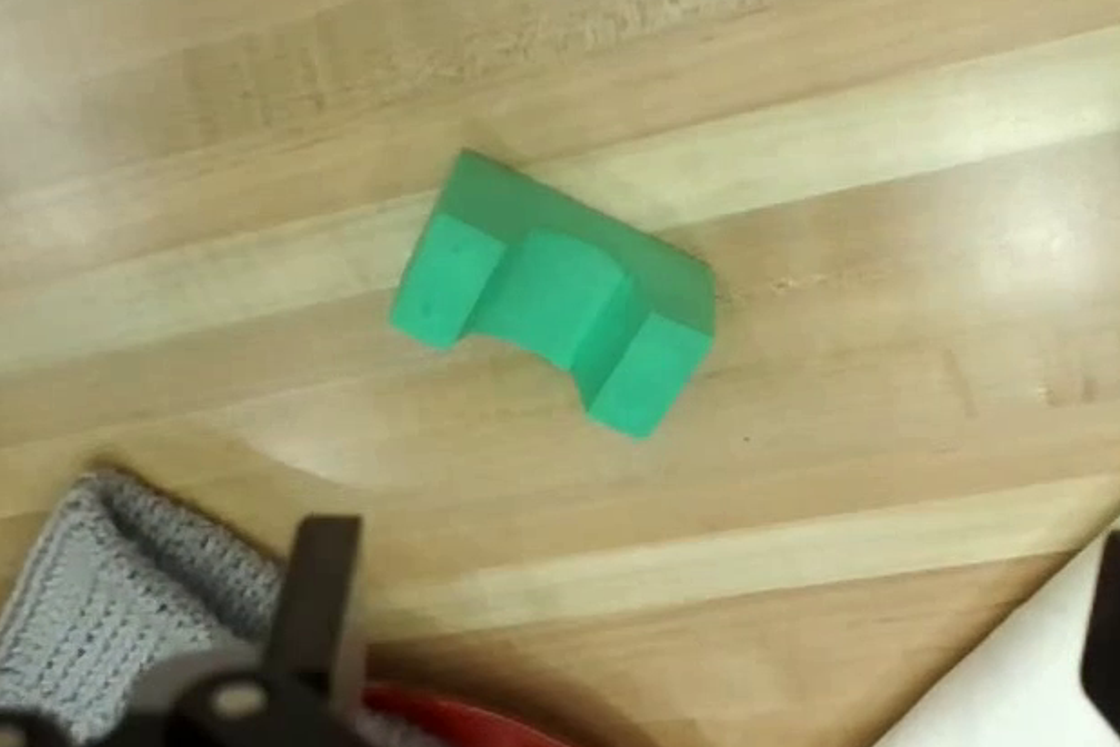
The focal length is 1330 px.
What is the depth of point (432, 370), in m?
0.387
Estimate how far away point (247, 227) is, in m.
0.368
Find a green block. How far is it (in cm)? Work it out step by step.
Location: (531, 274)
Edge pixels: (422, 234), (697, 365)
Span in the image = sqrt((697 - 422)^2 + (365 - 234)^2) = 305 px
True span: about 7.6 cm
Depth = focal length * true span / span in the image = 1330 * 7.6 / 305 = 33.1 cm
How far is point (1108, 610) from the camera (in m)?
0.157
